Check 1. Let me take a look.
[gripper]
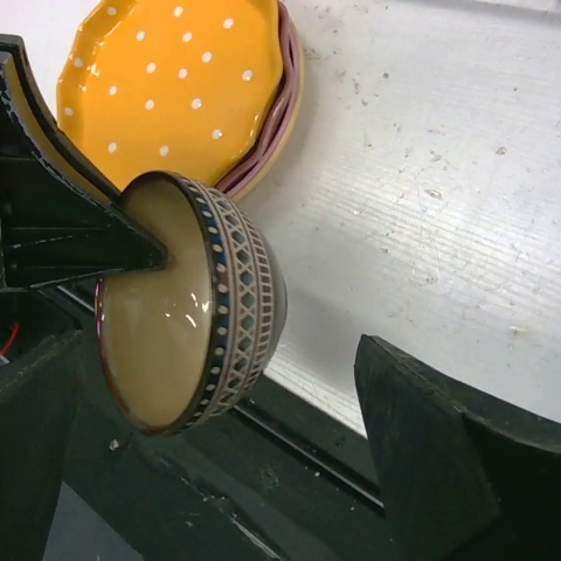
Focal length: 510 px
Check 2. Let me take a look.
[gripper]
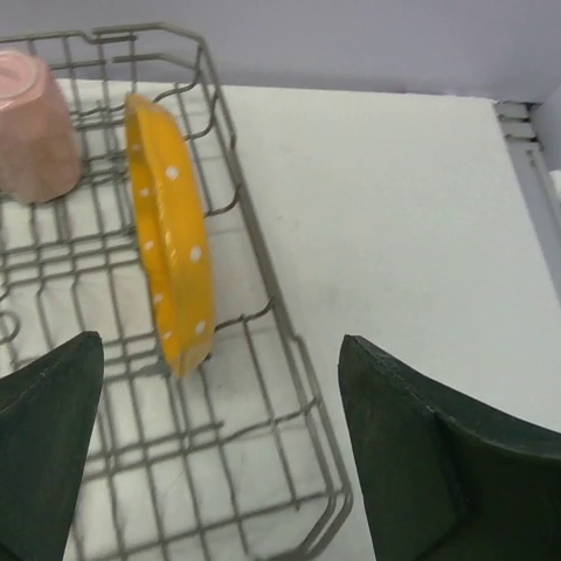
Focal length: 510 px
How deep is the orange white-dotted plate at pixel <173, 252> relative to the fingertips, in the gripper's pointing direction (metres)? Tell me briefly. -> About 0.105 m.
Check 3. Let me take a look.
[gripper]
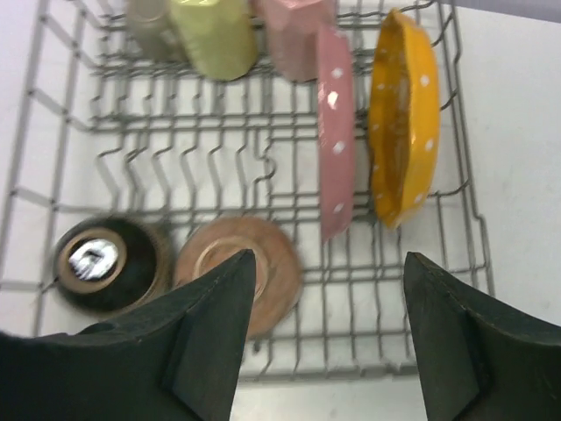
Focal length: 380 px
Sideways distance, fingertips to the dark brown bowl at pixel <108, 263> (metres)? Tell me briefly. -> Maybe 0.202 m to the left.
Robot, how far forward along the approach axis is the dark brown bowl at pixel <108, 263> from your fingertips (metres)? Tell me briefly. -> 0.100 m more.
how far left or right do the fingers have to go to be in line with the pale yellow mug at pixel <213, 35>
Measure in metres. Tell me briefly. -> 0.123 m to the left, approximately.
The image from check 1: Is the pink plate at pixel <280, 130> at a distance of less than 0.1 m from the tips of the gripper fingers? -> No
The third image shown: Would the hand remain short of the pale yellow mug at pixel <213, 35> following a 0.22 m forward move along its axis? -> Yes
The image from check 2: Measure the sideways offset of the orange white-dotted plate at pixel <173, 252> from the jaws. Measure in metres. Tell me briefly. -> Approximately 0.027 m to the left.
